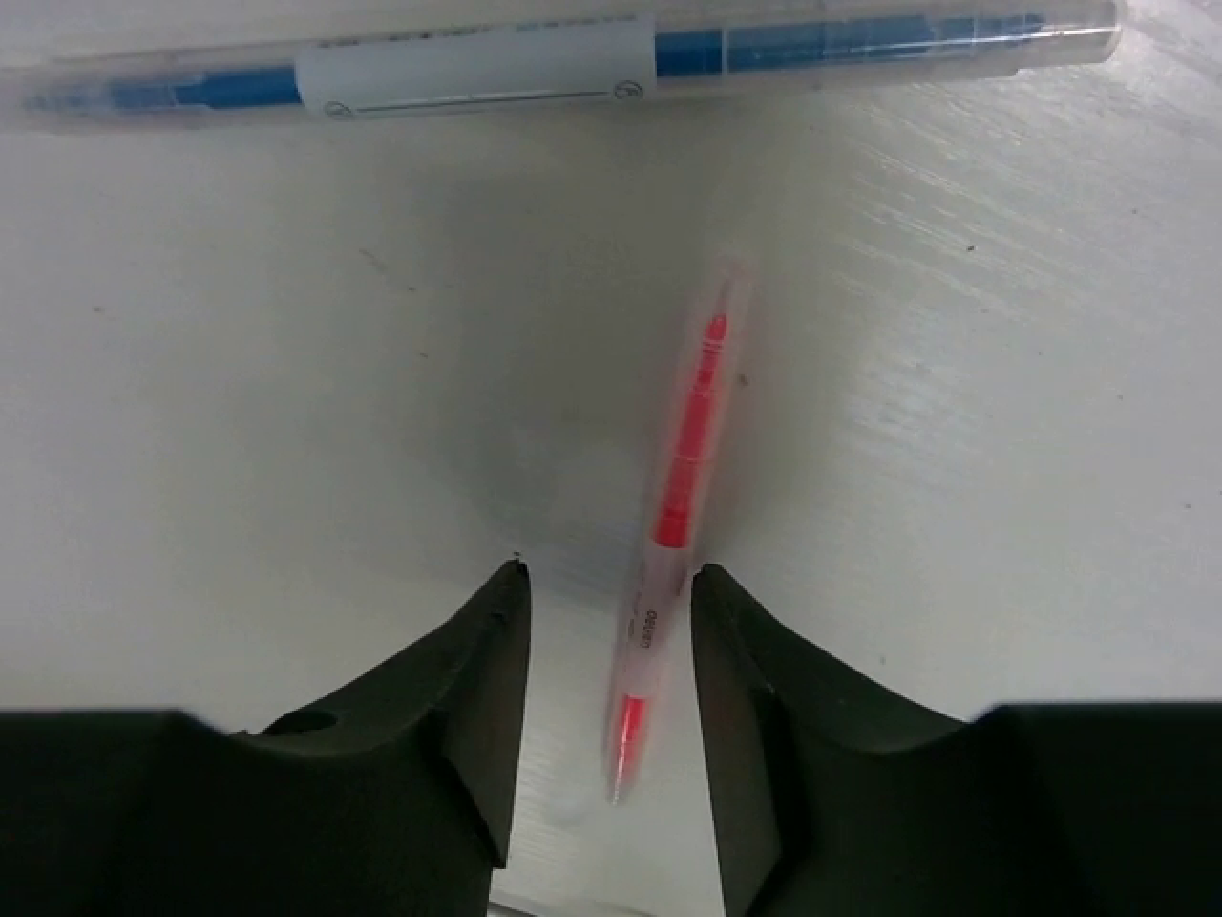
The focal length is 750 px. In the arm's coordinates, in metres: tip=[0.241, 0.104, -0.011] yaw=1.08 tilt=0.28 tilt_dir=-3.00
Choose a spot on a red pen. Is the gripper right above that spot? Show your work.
Red pen: pixel (707, 373)
Where the gripper would land: (615, 558)
Offset right in the picture: about 0.016 m
Offset up in the picture: about 0.045 m
Picture right, in the arm's axes = (cos(yaw), sin(yaw)) = (cos(1.08), sin(1.08)) = (0.471, 0.882)
Picture up, in the arm's axes = (-sin(yaw), cos(yaw)) = (-0.882, 0.471)
Move = offset right * picture right + offset up * picture up = 0.016 * (0.471, 0.882) + 0.045 * (-0.882, 0.471) = (-0.032, 0.035) m
New position = tip + move = (0.241, 0.104) + (-0.032, 0.035) = (0.209, 0.139) m
Length of the move = sqrt((-0.032)^2 + 0.035^2) = 0.047 m
Lined up (within 0.02 m)? 0.047 >= 0.02, so no
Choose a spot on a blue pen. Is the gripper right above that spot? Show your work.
Blue pen: pixel (791, 42)
Where the gripper would land: (615, 558)
Offset right in the picture: about 0.024 m
Offset up in the picture: about 0.093 m
Picture right, in the arm's axes = (cos(yaw), sin(yaw)) = (cos(1.08), sin(1.08)) = (0.471, 0.882)
Picture up, in the arm's axes = (-sin(yaw), cos(yaw)) = (-0.882, 0.471)
Move = offset right * picture right + offset up * picture up = 0.024 * (0.471, 0.882) + 0.093 * (-0.882, 0.471) = (-0.071, 0.065) m
New position = tip + move = (0.241, 0.104) + (-0.071, 0.065) = (0.170, 0.169) m
Length of the move = sqrt((-0.071)^2 + 0.065^2) = 0.096 m
Lined up (within 0.02 m)? 0.096 >= 0.02, so no
